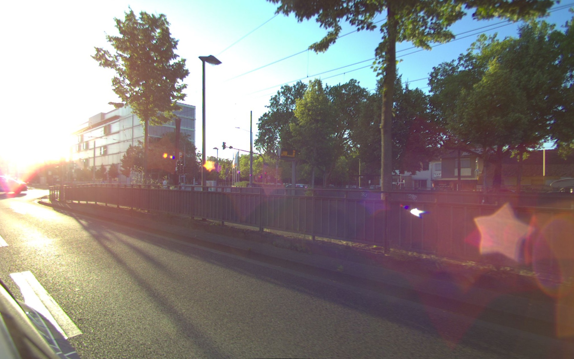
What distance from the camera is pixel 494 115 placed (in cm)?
1238

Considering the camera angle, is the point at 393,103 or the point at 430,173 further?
the point at 430,173

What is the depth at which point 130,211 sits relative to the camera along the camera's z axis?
11.0 metres

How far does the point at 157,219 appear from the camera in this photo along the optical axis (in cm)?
947

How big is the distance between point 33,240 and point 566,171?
52043 millimetres

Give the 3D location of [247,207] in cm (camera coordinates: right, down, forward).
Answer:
(-81, 66, 685)

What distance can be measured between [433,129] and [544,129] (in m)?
10.4

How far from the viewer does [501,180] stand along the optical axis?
104 ft

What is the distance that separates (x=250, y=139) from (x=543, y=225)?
1615 inches

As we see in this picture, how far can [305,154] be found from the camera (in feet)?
106

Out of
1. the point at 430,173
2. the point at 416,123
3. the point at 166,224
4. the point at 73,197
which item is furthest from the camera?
the point at 430,173

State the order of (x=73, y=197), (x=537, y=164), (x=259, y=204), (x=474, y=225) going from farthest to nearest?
(x=537, y=164), (x=73, y=197), (x=259, y=204), (x=474, y=225)

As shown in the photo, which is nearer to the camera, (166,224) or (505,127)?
(166,224)

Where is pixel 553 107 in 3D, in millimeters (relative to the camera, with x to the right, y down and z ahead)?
(19575, -4980, 21546)

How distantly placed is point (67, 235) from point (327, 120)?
50.1 feet

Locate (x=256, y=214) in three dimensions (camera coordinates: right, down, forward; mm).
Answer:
(-574, 780, 6619)

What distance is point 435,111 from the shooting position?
30.6m

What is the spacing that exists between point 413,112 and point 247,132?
89.3 feet

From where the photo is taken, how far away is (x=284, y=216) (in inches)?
238

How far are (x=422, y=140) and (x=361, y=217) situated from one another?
963 inches

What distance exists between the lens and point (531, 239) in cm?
349

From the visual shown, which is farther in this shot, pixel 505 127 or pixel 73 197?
pixel 73 197

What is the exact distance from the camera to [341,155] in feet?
133
